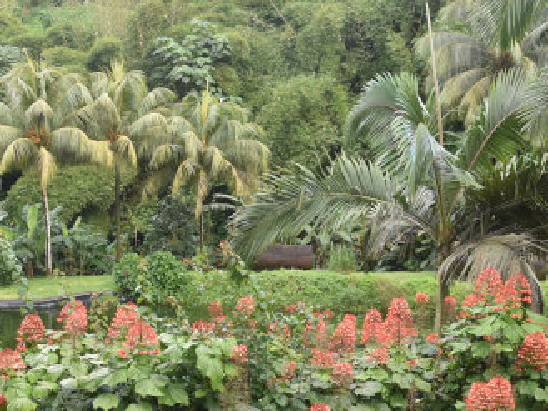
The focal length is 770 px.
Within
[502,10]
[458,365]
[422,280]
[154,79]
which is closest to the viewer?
[458,365]

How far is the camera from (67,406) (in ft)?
10.1

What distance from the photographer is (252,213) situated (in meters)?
7.05

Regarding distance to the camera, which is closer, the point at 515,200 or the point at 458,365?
the point at 458,365

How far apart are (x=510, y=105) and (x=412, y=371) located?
3.58m

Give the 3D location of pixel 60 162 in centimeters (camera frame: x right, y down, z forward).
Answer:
(-552, -114, 2040)

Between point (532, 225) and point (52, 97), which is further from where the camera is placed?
point (52, 97)

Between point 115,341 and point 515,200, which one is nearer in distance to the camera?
point 115,341

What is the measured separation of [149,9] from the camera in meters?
25.2

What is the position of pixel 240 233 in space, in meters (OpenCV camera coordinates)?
(-0.30, 0.26, 7.11)

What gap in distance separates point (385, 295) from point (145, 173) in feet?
37.4

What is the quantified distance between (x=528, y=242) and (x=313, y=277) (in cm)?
844

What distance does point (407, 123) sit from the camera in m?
6.56

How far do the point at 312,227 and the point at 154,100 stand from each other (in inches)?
570

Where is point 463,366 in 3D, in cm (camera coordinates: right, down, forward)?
(78, 66, 314)

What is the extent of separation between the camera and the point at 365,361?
10.6 feet

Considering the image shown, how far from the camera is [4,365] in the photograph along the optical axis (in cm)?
304

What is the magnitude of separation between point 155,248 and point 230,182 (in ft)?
8.58

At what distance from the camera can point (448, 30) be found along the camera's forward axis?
21061 mm

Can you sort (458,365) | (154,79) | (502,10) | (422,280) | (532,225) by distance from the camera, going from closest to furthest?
(458,365) → (502,10) → (532,225) → (422,280) → (154,79)

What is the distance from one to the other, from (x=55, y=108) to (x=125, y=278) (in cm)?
627

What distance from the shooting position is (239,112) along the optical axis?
21020mm

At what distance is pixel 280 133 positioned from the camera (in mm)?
21882
